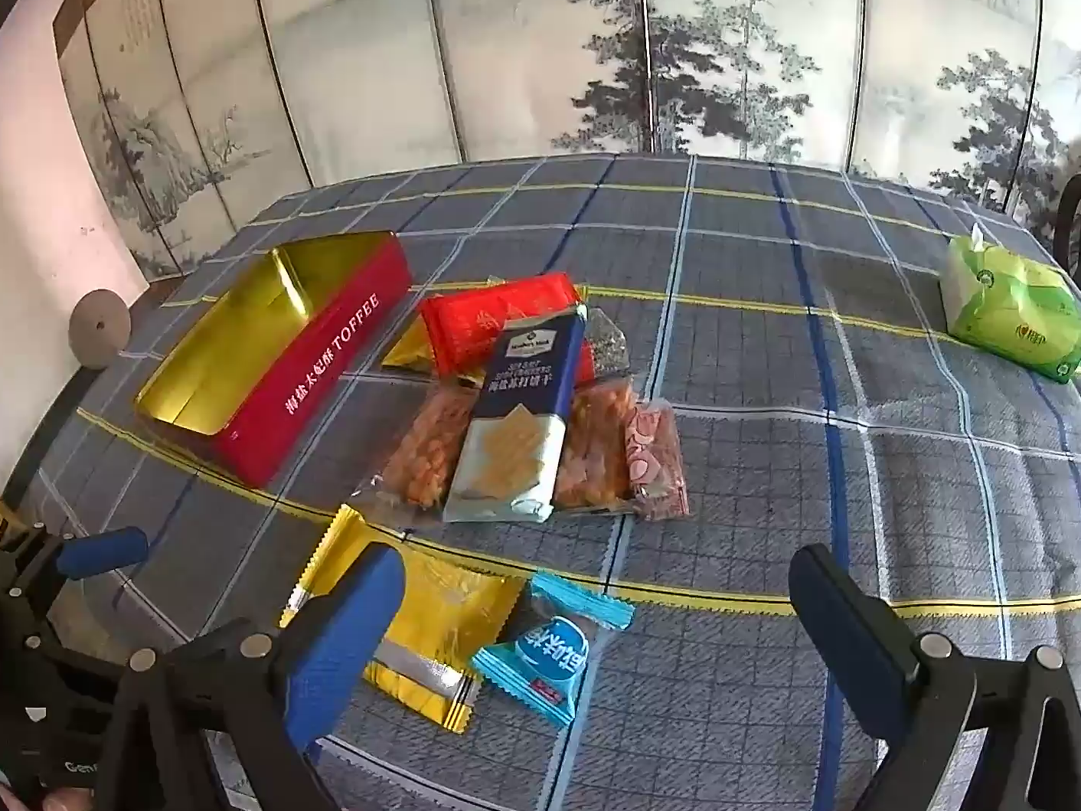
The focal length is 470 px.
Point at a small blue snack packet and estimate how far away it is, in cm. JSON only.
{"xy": [541, 669], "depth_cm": 15.4}
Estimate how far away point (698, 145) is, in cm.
94.2
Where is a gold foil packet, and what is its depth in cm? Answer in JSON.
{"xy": [452, 611], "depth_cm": 17.9}
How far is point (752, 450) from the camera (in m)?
0.24
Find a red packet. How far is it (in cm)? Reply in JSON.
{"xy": [465, 324], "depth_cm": 28.6}
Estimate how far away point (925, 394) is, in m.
0.25
